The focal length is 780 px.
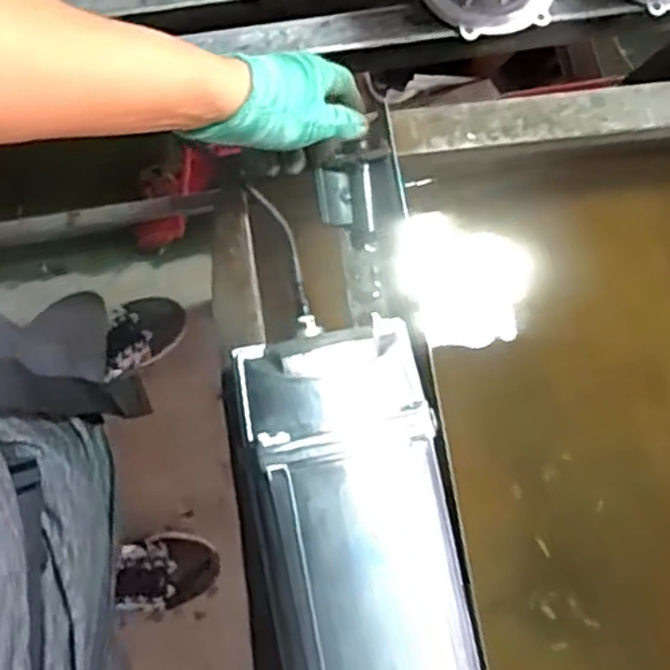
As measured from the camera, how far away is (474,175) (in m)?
0.767

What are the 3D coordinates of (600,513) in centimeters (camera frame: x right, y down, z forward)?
(26.8, 17.2, 86.1)

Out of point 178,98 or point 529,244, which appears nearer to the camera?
point 178,98

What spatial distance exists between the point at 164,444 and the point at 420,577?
101.5cm

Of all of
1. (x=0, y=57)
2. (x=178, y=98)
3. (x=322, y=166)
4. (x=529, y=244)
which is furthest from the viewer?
(x=529, y=244)

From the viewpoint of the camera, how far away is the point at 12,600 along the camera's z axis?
36.7cm

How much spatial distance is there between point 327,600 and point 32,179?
3.689 ft

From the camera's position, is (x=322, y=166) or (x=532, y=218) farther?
(x=532, y=218)

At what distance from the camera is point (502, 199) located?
81.1 centimetres

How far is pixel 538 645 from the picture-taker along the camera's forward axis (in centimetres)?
81.2

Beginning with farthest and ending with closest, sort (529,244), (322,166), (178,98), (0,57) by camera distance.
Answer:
1. (529,244)
2. (322,166)
3. (178,98)
4. (0,57)

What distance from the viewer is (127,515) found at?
1.438 metres

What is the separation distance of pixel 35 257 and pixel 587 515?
102.9 centimetres

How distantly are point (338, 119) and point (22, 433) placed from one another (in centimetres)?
29.3

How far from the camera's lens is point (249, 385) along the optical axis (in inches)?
20.43

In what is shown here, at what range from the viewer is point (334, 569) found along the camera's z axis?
49.0 centimetres

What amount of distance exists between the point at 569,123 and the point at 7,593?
54.9cm

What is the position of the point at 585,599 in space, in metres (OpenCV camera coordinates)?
(0.243, 0.249, 0.842)

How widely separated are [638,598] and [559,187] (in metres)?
0.417

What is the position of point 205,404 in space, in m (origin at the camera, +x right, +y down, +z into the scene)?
(-0.238, 0.115, 1.443)

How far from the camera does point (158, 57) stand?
1.405ft

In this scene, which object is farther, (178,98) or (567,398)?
(567,398)

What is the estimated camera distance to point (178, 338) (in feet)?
4.541
